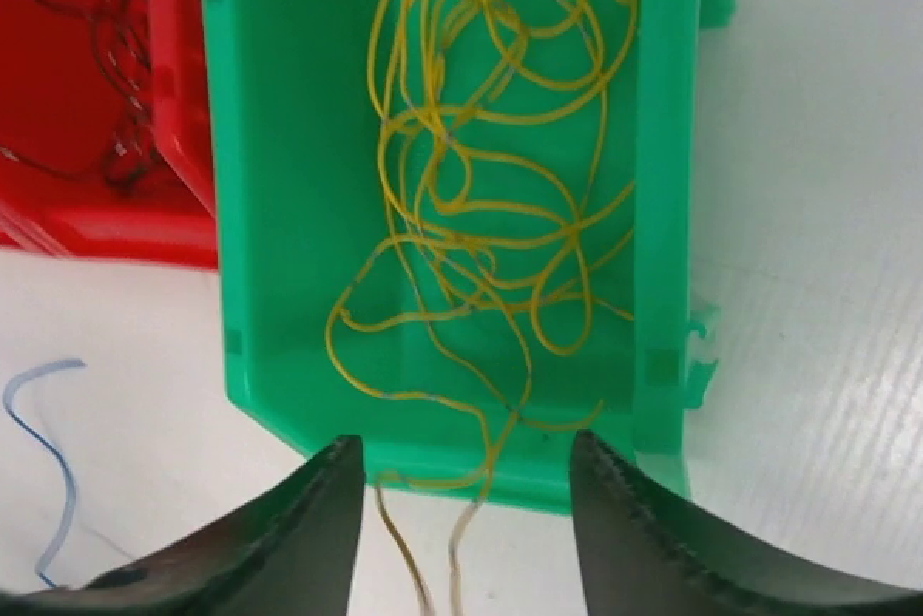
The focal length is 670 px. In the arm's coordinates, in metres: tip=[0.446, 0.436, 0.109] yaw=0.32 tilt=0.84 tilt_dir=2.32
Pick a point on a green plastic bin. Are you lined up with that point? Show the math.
Green plastic bin: pixel (300, 204)
Where the gripper would land if it went straight down: (560, 378)
Offset right in the image ~ -0.061 m
Offset up in the image ~ 0.054 m
Image right, in the arm's axes = (cos(yaw), sin(yaw)) = (cos(0.32), sin(0.32)) = (0.949, 0.315)
Image up, in the arm's axes = (-sin(yaw), cos(yaw)) = (-0.315, 0.949)
Move = offset right * image right + offset up * image up = -0.061 * (0.949, 0.315) + 0.054 * (-0.315, 0.949) = (-0.075, 0.032) m
Goal = tip + move = (0.446, 0.436) + (-0.075, 0.032) = (0.371, 0.468) m
Length of the move = sqrt((-0.075)**2 + 0.032**2) = 0.082 m
Lined up (within 0.02 m)? 0.082 >= 0.02, so no
